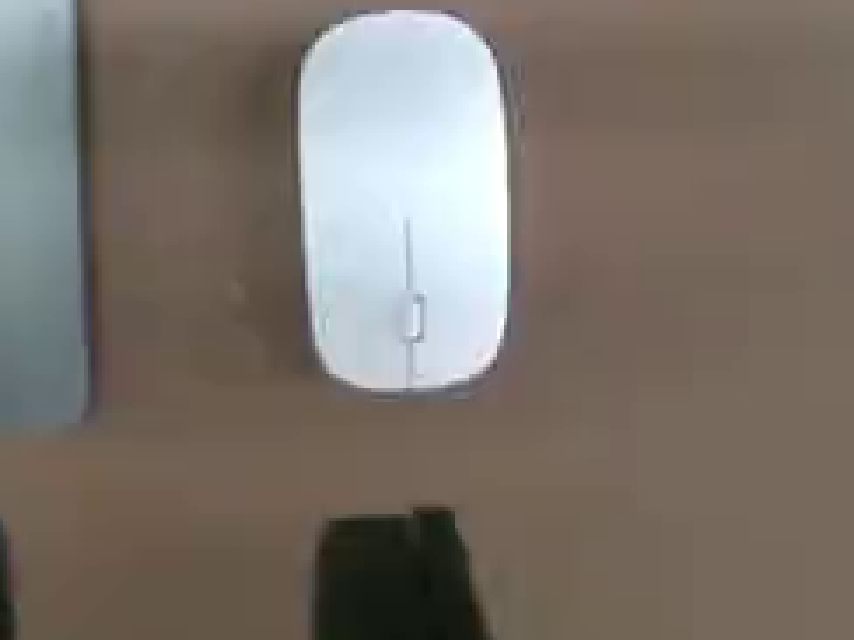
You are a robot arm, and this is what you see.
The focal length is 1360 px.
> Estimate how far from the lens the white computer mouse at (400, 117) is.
380mm
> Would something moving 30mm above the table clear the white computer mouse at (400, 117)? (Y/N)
Y
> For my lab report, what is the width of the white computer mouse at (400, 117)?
58mm
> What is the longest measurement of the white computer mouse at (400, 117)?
110mm
